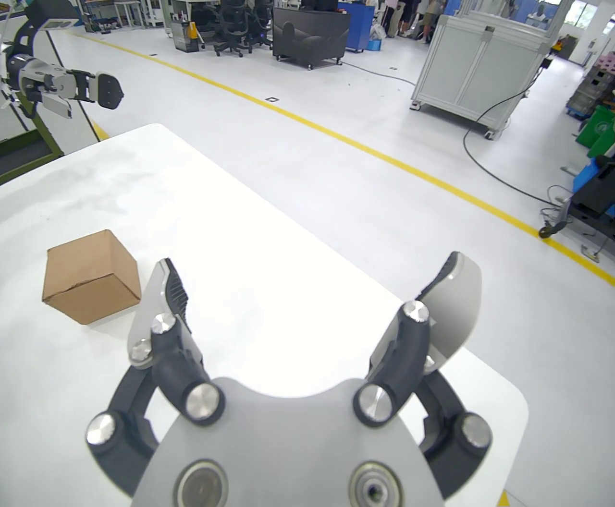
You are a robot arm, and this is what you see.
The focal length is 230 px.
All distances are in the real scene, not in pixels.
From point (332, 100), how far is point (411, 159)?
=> Approx. 1.26 m
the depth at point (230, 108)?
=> Approx. 2.05 m
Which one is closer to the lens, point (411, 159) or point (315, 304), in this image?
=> Point (315, 304)
